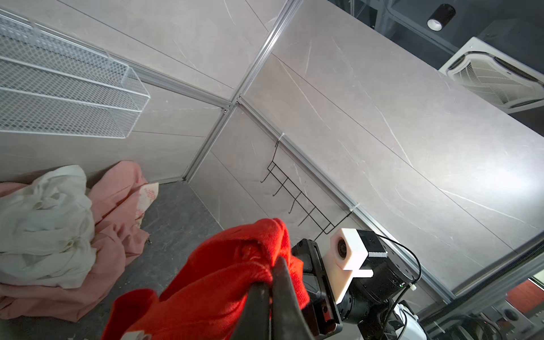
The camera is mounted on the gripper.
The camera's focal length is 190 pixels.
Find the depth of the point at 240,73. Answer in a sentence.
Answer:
The estimated depth of the point at 240,73 from the camera is 79.3 cm.
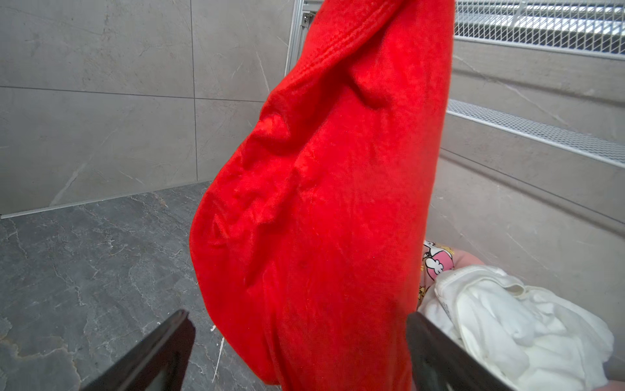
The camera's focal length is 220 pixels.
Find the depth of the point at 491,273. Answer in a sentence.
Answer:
The estimated depth of the point at 491,273 from the camera is 26.9 cm.
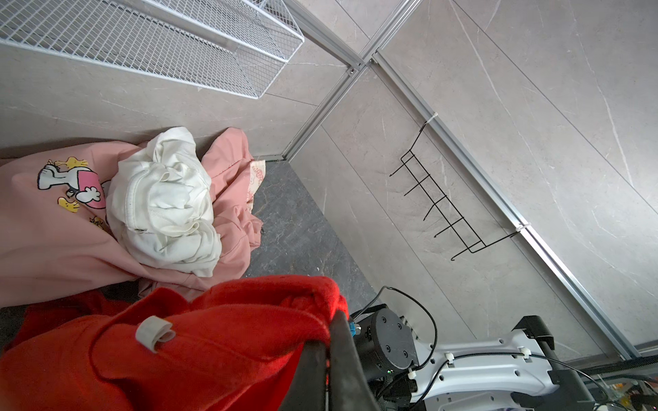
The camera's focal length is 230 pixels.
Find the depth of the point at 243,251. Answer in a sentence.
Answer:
The estimated depth of the point at 243,251 from the camera is 47.9 cm.
